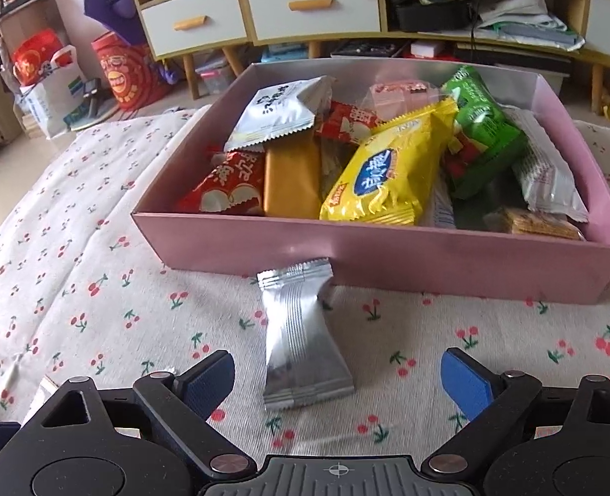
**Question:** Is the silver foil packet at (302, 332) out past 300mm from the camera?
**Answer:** no

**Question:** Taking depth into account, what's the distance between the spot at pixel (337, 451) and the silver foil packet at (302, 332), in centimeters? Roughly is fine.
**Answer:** 5

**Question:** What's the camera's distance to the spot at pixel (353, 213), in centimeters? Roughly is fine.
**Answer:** 17

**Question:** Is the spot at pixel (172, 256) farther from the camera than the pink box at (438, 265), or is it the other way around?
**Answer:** spot at pixel (172, 256)

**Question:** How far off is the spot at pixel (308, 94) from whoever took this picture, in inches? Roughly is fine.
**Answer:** 9

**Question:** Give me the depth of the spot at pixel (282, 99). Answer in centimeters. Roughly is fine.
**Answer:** 23

